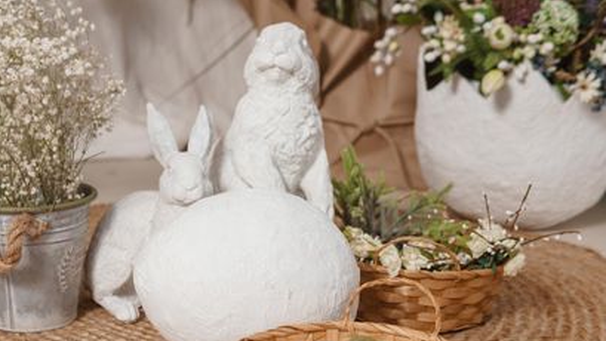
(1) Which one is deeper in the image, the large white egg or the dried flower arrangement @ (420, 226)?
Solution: dried flower arrangement
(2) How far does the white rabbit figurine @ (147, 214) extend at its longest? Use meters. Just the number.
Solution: 0.28
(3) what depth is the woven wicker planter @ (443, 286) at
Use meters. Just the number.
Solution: 1.84
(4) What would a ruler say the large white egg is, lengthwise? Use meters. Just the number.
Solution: 0.24
